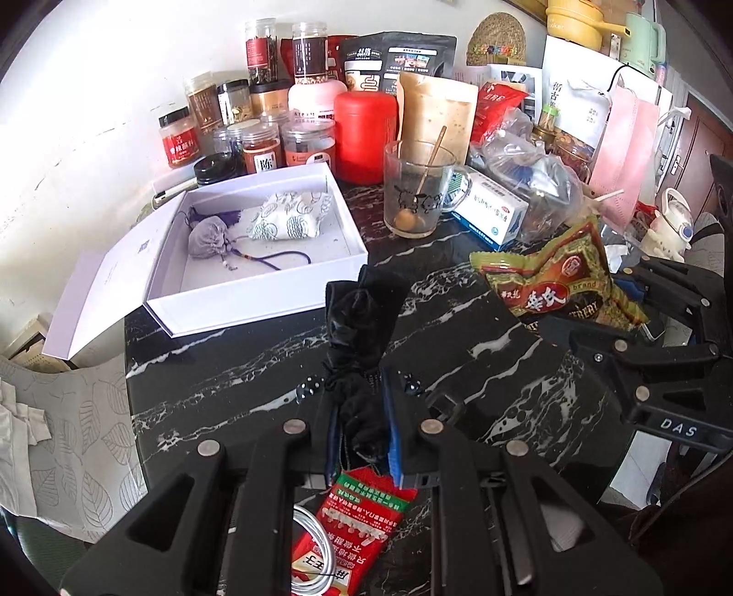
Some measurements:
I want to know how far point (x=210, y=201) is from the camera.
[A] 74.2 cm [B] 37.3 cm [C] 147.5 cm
[B]
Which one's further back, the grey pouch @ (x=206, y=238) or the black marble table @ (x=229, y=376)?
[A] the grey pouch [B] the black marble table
[A]
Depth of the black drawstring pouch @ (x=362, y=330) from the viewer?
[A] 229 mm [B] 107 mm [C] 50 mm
[B]
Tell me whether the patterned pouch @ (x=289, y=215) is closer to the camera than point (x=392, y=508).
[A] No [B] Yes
[A]
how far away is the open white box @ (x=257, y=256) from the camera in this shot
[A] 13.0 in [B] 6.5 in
[A]
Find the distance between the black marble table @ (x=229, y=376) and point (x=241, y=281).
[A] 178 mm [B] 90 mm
[B]
